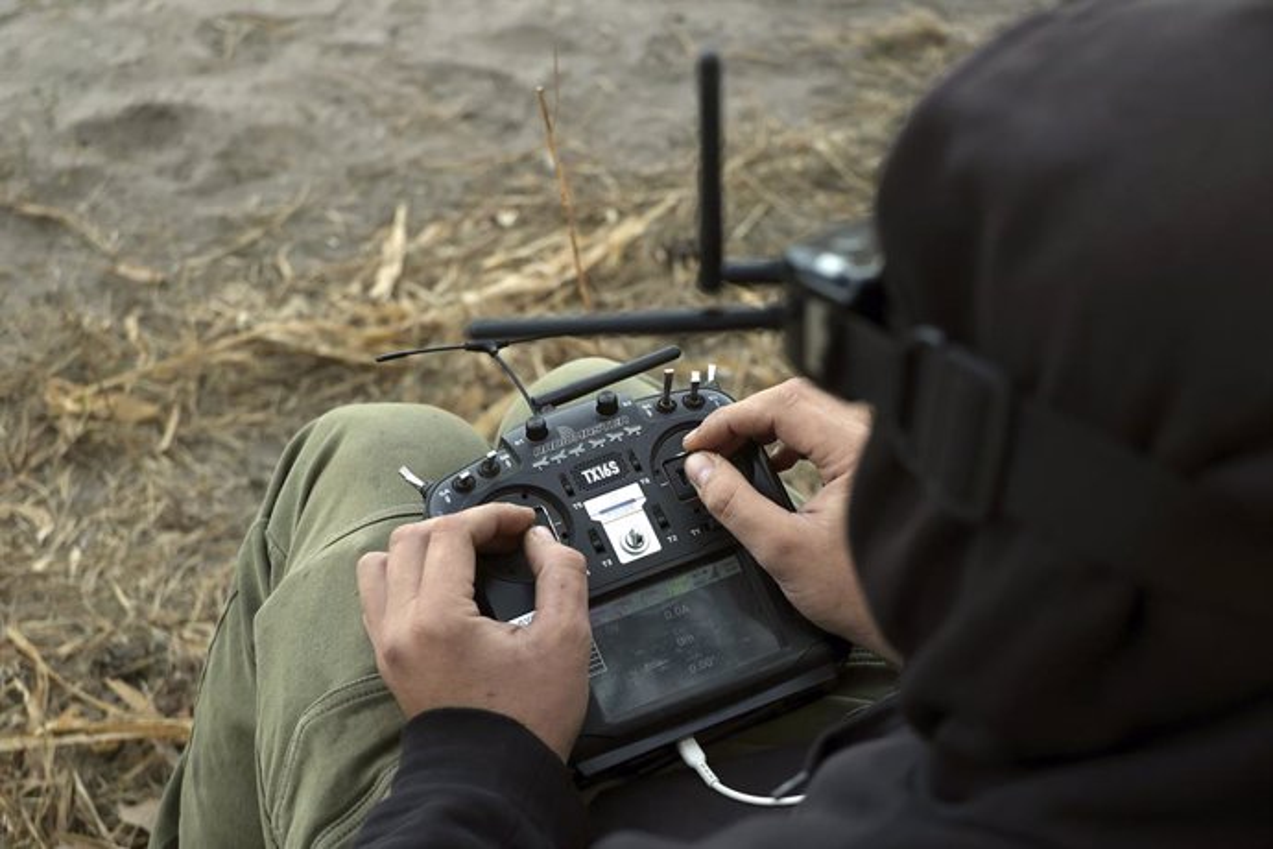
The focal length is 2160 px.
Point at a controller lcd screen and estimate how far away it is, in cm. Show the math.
Position in the image: (678, 637)
Opposite edges: (593, 676), (759, 600)
Apparent size = √((759 - 593)² + (676 - 600)²) = 183 px
Actual size ≈ 8.9 cm
Depth = focal length × actual size / apparent size = 2160 × 8.9 / 183 = 105.0 cm
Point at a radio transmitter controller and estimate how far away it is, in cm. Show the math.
Position in the image: (644, 571)
Opposite edges: (545, 412), (740, 718)
Apparent size = √((740 - 545)² + (718 - 412)²) = 363 px
Actual size ≈ 18.1 cm
Depth = focal length × actual size / apparent size = 2160 × 18.1 / 363 = 107.7 cm
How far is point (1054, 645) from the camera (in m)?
0.74
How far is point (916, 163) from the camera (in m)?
0.75
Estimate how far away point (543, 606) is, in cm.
103.2
